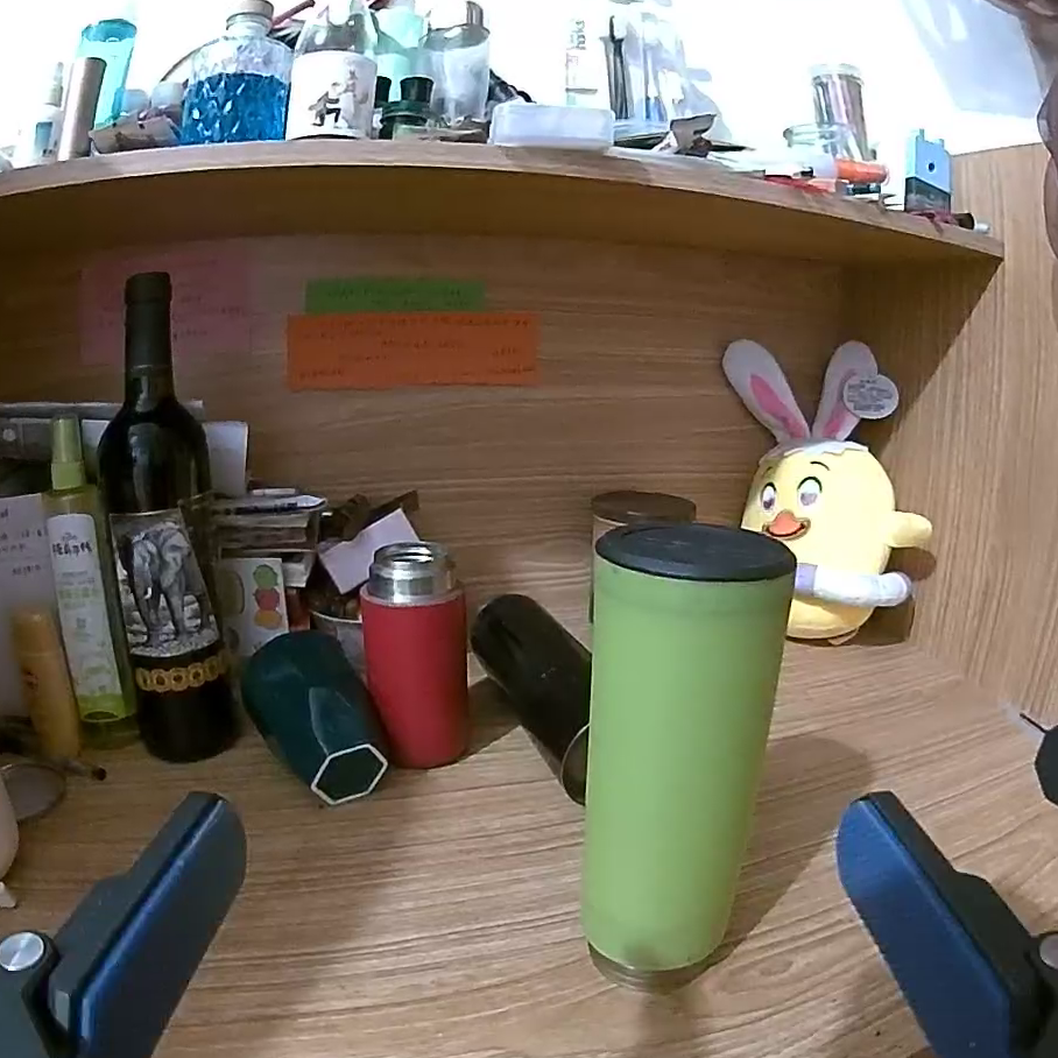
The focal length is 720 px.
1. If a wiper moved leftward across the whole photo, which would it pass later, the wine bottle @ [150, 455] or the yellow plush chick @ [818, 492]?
the wine bottle
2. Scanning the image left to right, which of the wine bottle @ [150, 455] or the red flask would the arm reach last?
the red flask
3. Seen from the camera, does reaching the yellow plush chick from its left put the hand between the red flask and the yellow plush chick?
yes
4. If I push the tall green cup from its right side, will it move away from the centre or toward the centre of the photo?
toward the centre
